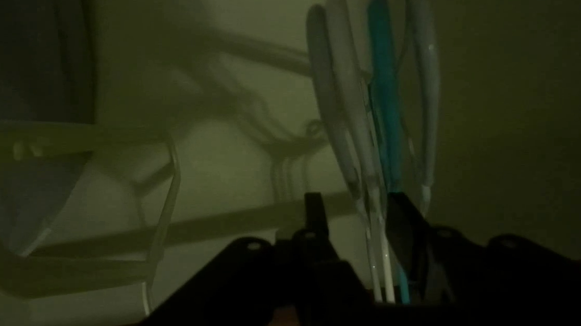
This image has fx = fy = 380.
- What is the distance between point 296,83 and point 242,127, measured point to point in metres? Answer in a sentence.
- It comes to 0.102 metres.
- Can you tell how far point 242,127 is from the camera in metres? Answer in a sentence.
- I'd estimate 0.565 metres.
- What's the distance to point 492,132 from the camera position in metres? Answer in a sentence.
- The depth is 0.541 metres.
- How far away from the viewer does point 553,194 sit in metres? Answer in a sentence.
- It's about 0.550 metres away.
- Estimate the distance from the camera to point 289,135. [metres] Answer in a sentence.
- It's about 0.565 metres away.
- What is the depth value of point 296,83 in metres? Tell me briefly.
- Roughly 0.551 metres from the viewpoint.
